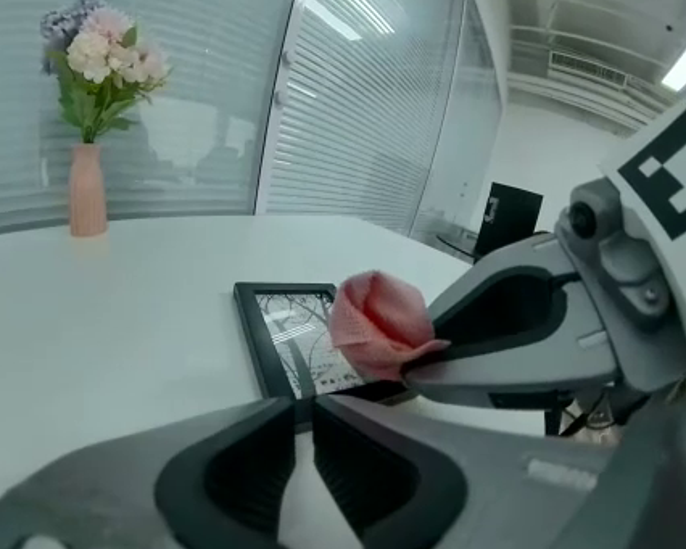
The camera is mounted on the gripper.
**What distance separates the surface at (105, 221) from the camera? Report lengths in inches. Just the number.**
9.7

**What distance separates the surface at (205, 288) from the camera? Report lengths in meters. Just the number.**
0.217

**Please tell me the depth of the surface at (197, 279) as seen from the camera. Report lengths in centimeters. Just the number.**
22.8

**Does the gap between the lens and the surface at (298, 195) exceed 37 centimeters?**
Yes

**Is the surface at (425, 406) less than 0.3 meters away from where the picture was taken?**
Yes

